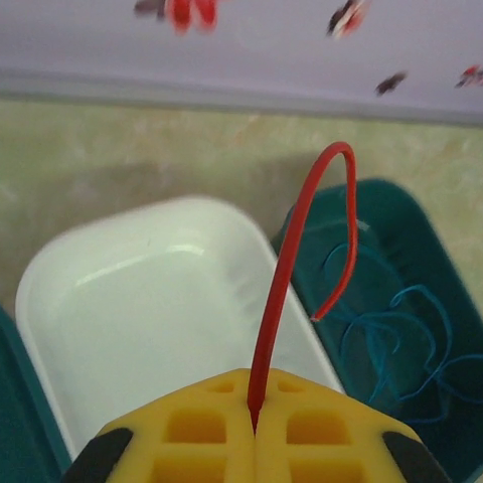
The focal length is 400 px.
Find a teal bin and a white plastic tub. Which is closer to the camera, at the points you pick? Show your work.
Teal bin: at (387, 337), depth ≈ 37.7 cm
White plastic tub: at (140, 306), depth ≈ 29.5 cm
Compare the depths: 29.5 < 37.7
Closer: white plastic tub
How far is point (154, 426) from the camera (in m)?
0.07
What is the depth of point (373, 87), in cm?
49.9
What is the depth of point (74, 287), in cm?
27.6
